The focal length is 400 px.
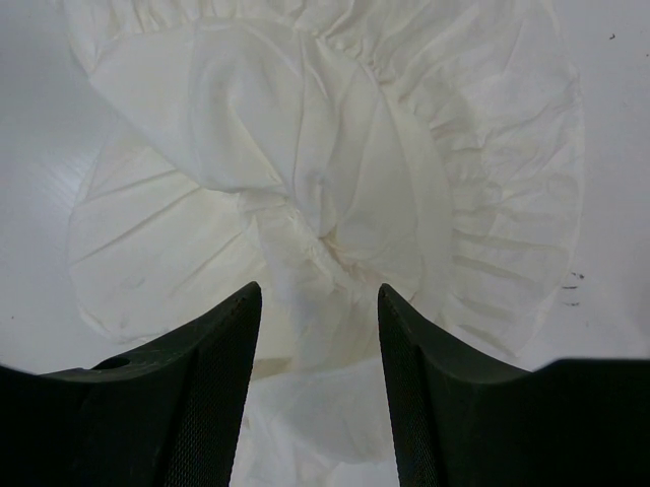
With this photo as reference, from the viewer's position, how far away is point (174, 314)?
24.4 centimetres

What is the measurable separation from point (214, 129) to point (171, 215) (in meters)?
0.107

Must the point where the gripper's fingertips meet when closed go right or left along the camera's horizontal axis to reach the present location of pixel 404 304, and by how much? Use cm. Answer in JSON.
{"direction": "right", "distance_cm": 2.7}

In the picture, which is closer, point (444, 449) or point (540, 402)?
point (540, 402)

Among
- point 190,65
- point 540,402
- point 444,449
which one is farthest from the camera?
point 190,65

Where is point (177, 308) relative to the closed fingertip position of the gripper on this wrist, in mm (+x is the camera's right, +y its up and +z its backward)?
(-91, -23, -96)

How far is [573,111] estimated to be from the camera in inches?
10.67

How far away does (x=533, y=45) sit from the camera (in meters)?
0.262

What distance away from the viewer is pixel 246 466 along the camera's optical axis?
0.327 m

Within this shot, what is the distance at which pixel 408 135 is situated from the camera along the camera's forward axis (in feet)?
0.686

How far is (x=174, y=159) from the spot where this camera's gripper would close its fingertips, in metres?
0.090

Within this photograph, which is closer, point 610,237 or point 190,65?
point 190,65

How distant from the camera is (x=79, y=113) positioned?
0.265m

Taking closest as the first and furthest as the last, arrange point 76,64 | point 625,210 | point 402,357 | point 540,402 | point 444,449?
point 540,402 < point 444,449 < point 402,357 < point 76,64 < point 625,210

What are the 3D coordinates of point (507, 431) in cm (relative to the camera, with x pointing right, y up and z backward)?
(2.0, -2.2, -4.5)

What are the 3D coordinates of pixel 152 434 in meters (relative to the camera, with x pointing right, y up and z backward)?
(-0.029, -0.031, -0.062)

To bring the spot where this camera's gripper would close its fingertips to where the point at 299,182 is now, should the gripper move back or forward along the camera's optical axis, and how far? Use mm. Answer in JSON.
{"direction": "forward", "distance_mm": 23}

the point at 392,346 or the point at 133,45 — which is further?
the point at 133,45

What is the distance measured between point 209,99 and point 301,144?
0.139 feet

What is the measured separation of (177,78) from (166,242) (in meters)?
0.114

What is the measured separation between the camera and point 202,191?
25.9 centimetres

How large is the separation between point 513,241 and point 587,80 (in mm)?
119

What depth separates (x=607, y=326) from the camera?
1.002 feet

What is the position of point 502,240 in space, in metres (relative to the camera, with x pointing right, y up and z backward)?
(0.123, 0.000, -0.290)

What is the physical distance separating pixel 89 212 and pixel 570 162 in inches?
12.76

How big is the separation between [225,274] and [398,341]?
0.175 m

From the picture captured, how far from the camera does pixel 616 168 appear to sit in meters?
0.280
